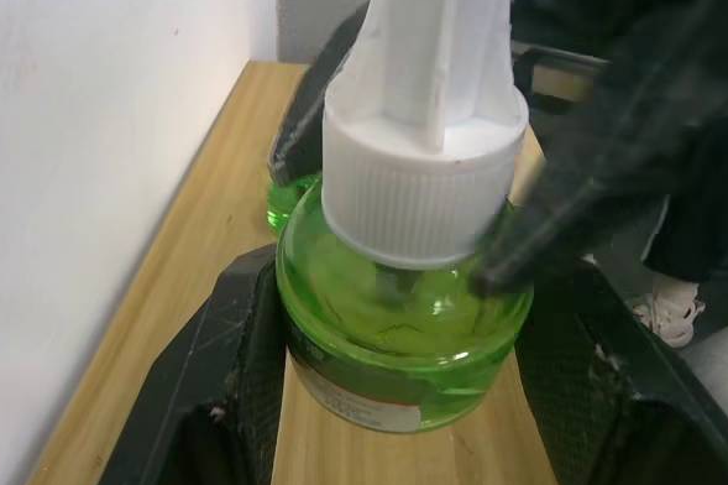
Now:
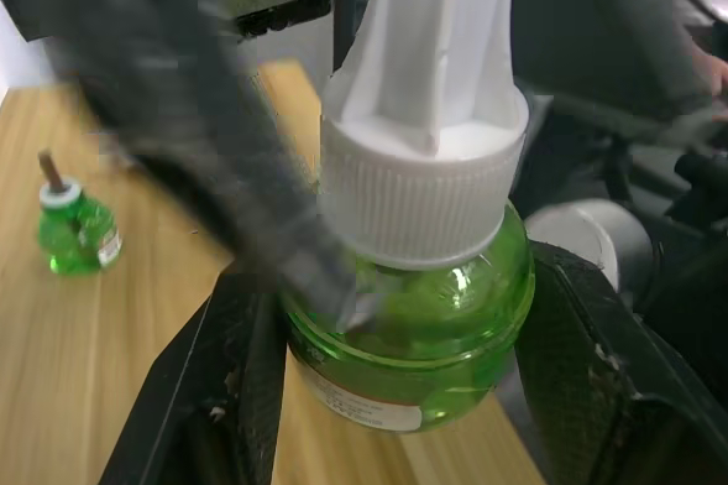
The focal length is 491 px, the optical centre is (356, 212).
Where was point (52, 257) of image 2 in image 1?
[270, 214]
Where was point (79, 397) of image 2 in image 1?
hidden
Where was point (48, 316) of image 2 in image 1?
hidden
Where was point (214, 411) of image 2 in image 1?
on the gripper
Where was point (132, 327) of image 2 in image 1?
hidden
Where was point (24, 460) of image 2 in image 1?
hidden
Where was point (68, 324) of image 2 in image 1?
hidden
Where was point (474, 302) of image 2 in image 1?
moved
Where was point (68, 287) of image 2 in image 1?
hidden
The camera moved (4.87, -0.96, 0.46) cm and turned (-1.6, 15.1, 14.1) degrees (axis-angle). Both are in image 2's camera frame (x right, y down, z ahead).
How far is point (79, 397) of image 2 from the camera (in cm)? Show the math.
Same point in image 1: hidden, so can't triangulate
Depth ≈ 23.7 cm
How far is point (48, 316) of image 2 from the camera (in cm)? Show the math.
Same point in image 1: hidden, so can't triangulate
Depth ≈ 27.1 cm
